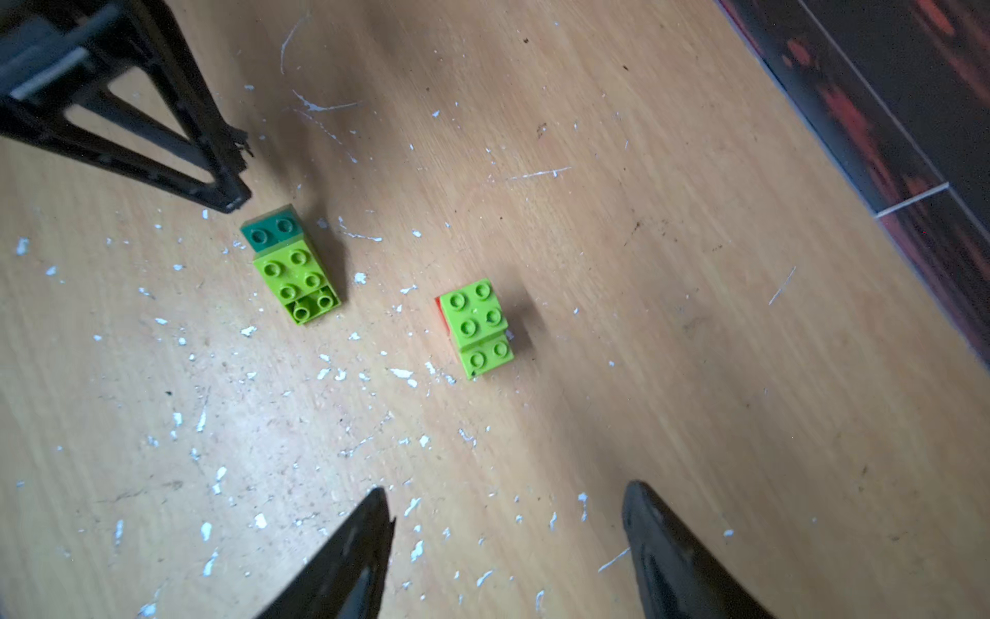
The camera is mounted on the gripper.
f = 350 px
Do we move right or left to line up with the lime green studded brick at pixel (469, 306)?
Left, no doubt.
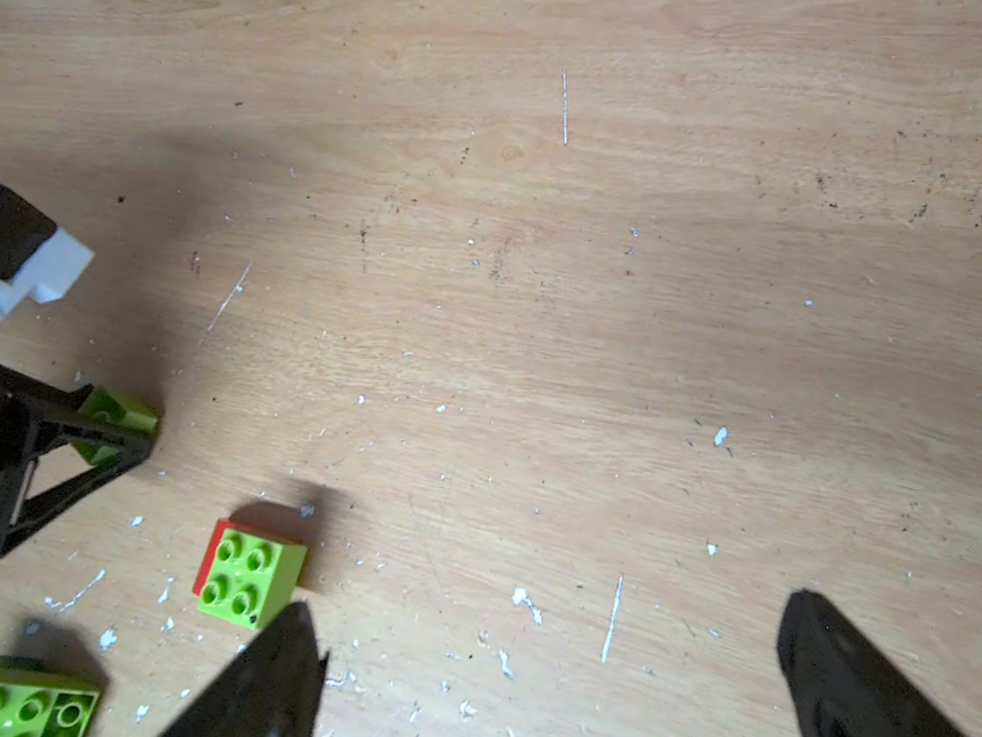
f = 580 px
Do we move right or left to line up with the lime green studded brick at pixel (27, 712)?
Left, no doubt.
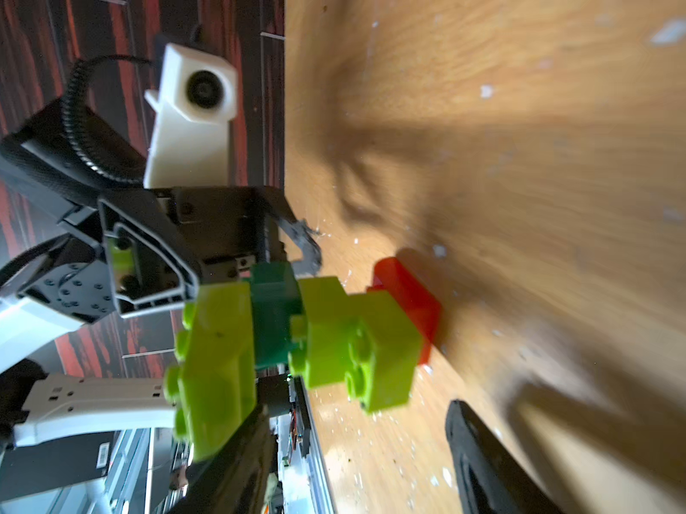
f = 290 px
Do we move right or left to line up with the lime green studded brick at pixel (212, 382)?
Left, no doubt.
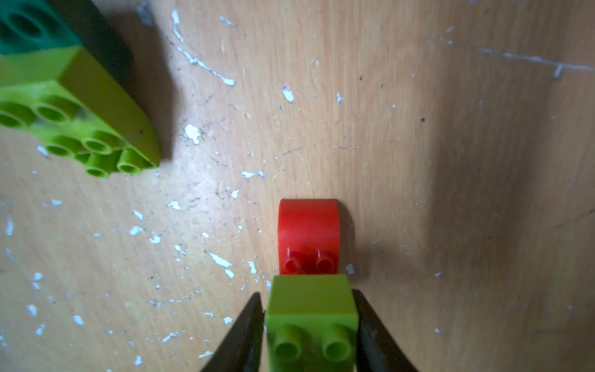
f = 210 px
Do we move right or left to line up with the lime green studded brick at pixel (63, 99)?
Left, no doubt.
